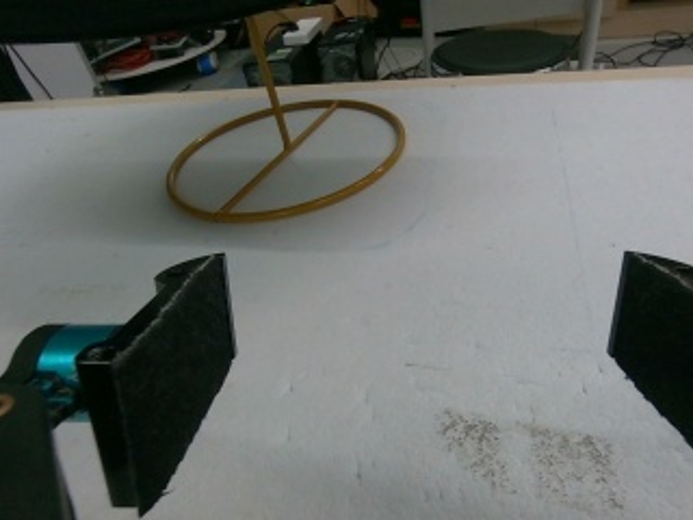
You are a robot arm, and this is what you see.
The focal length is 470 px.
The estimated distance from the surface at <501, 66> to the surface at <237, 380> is 99.8 cm.
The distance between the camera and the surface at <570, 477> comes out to 13.2 cm.
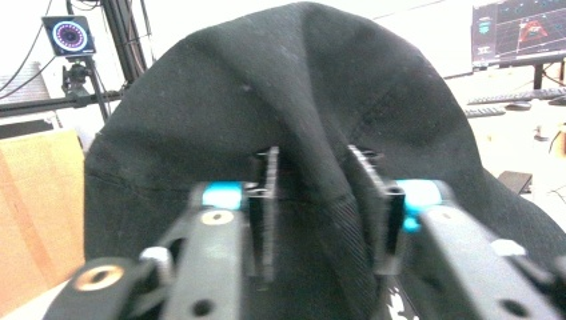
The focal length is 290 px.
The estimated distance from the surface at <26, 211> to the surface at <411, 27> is 209.1 cm.
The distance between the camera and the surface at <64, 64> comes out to 102.1 cm.
